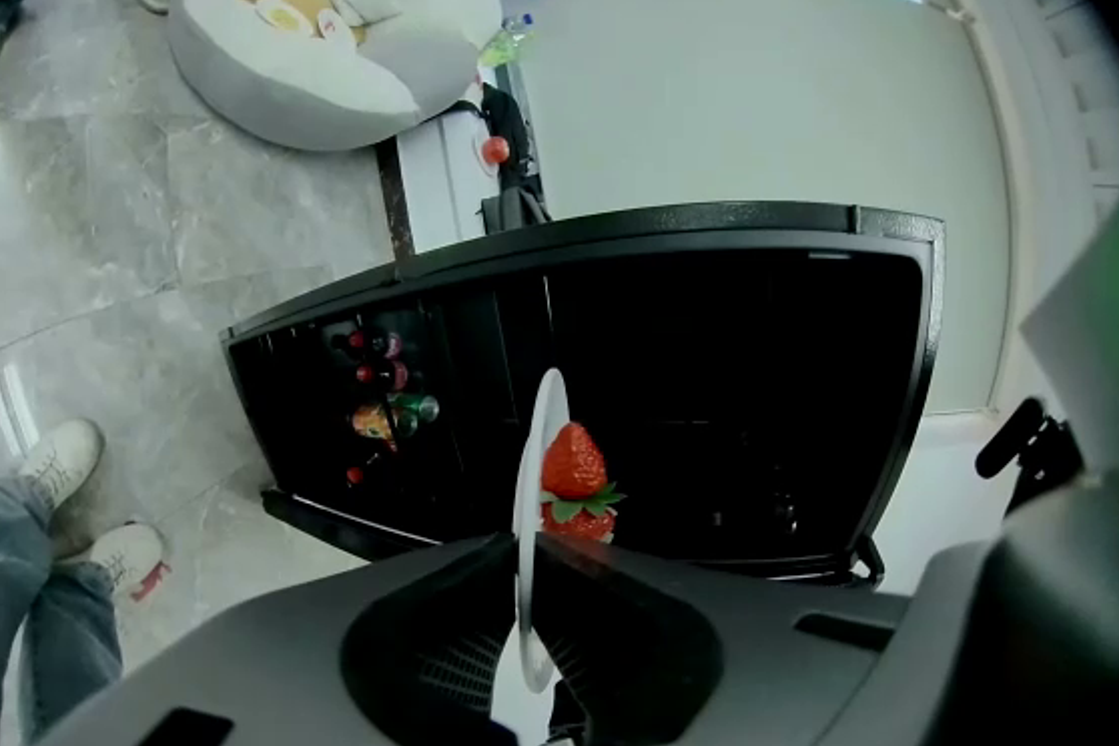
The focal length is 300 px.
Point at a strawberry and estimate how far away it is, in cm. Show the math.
Pixel: (574, 472)
Endpoints: (574, 424), (574, 498)
Size in the image = 498 - 424 = 74 px
Real size ≈ 3.4 cm
Distance from the camera = focal length · real size / size in the image = 300 · 3.4 / 74 = 13.8 cm
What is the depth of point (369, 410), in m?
0.501
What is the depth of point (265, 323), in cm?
37.0
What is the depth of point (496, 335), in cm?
54.3
